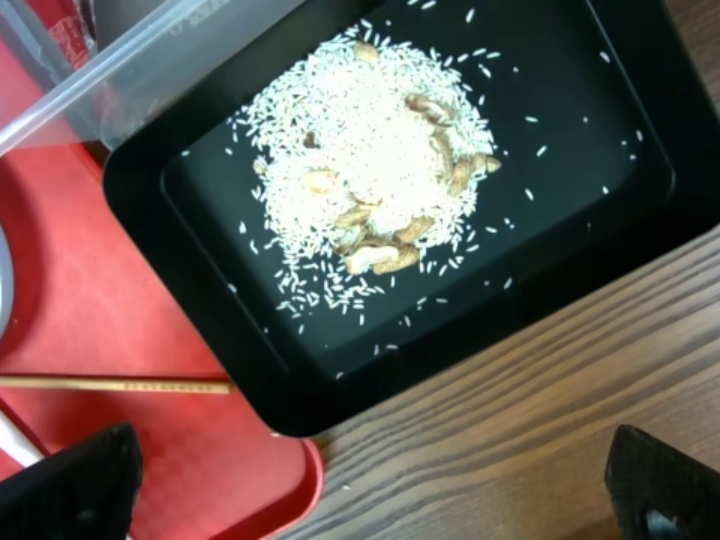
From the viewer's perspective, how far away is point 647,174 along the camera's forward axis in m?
0.251

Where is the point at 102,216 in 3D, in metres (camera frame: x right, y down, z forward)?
(-0.157, -0.033, 0.301)

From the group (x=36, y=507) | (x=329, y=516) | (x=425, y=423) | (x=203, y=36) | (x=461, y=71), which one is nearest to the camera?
(x=36, y=507)

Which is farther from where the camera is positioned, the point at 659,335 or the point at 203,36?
the point at 659,335

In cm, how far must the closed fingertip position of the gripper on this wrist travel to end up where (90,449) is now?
4.9

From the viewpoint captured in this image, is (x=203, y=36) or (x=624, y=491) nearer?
(x=624, y=491)

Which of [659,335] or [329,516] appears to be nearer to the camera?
[659,335]

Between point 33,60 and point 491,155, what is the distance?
255mm

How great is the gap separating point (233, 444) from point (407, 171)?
214mm

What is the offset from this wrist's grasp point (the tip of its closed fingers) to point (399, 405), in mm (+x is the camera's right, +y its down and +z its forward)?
(23, 51, 212)

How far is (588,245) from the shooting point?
0.263m

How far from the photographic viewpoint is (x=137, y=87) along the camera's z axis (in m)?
0.212

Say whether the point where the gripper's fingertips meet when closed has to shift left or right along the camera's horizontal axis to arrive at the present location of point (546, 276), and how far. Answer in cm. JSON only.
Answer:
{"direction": "right", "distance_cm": 10.2}

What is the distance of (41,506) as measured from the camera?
0.069 metres

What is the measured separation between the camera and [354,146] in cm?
26.5

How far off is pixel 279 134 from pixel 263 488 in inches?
9.25

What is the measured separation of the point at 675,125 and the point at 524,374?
156 millimetres

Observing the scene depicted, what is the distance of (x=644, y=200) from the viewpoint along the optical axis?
10.01 inches

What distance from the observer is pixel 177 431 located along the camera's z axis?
1.089 ft

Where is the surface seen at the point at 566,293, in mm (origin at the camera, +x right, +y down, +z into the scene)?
(107, 12, 249)

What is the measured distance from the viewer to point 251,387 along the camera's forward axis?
0.279 m

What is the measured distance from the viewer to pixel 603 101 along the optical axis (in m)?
0.245

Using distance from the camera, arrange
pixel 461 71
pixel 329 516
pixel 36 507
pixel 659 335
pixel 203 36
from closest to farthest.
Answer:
1. pixel 36 507
2. pixel 203 36
3. pixel 461 71
4. pixel 659 335
5. pixel 329 516

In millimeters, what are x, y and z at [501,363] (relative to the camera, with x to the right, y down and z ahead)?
(85, 56, 290)

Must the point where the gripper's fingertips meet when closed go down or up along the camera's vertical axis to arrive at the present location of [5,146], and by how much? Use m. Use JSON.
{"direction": "up", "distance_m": 0.082}

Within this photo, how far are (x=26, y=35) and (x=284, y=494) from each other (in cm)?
31.7
